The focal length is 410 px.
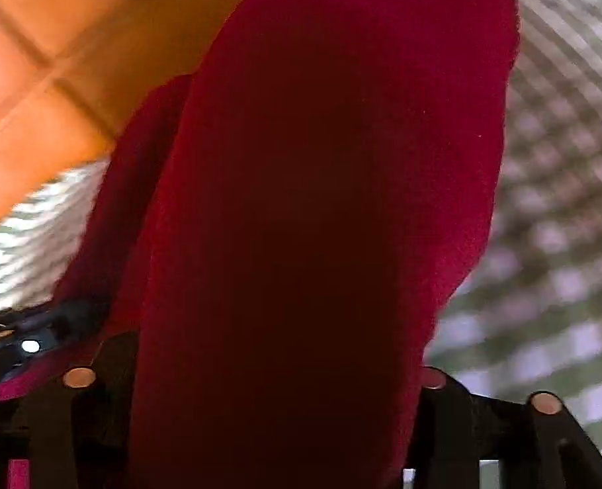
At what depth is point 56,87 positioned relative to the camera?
458 millimetres

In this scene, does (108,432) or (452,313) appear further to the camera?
(452,313)

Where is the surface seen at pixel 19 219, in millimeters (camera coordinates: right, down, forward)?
(-442, -31, 536)

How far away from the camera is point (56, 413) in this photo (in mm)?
65

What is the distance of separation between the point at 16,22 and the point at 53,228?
28.0 cm

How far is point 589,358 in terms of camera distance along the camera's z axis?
0.14m

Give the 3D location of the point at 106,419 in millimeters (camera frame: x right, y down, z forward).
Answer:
(-40, 38, 73)

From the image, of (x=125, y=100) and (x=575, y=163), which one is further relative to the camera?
(x=125, y=100)

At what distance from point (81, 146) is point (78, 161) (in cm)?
3.2

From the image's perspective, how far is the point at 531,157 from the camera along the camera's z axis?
21.6 cm

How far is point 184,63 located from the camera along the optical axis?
46.1 cm

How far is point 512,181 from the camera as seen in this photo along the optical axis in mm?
214

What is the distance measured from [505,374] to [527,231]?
0.252 feet

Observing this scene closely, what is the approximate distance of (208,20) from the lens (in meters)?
0.42

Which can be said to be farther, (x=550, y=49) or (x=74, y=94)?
(x=74, y=94)

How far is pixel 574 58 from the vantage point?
232mm

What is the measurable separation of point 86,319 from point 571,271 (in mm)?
236

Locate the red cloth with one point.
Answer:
(322,156)
